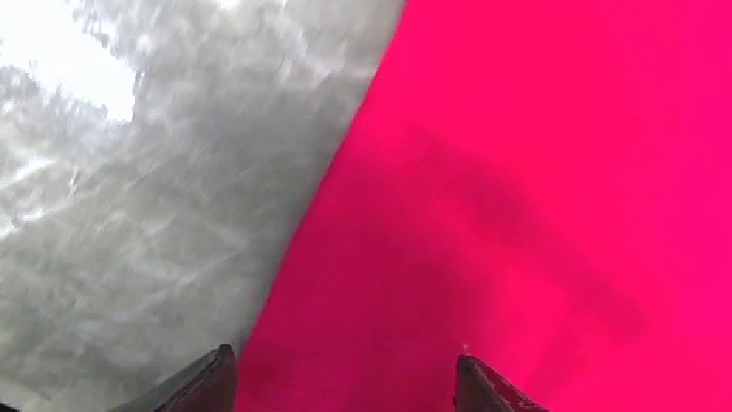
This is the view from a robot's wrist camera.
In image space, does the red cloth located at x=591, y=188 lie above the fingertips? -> yes
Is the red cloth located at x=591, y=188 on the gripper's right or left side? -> right
